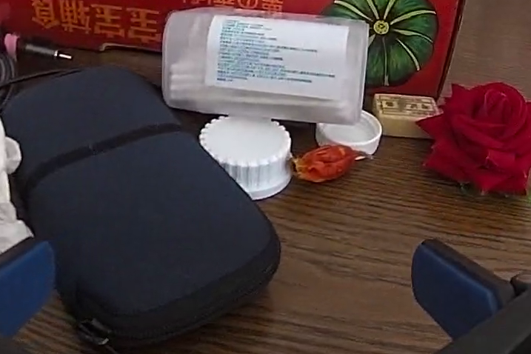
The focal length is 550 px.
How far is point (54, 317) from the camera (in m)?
0.17
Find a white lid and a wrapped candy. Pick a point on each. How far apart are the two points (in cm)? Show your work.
White lid: at (247, 156), depth ≈ 21.8 cm
Wrapped candy: at (326, 164), depth ≈ 22.3 cm
Difference across the image ≈ 3.3 cm
Depth difference = 22.3 − 21.8 = 0.5 cm
Total distance = √(difference across the image² + depth difference²) = √(3.3² + 0.5²) = 3.3 cm
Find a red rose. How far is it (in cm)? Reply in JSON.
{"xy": [489, 136], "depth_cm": 21.3}
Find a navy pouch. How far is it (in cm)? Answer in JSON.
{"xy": [138, 201], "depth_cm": 17.6}
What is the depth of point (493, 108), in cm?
22.1
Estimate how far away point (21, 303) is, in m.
0.11
